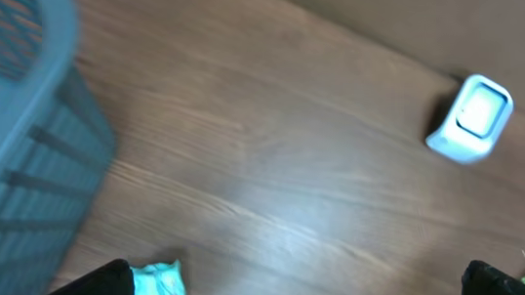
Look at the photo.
Left or right of the claw is the grey plastic basket seen at 45,132? left
how far ahead of the gripper tips is the grey plastic basket seen at 45,132 along its axis
(Unit: inches) roughly 6.2in
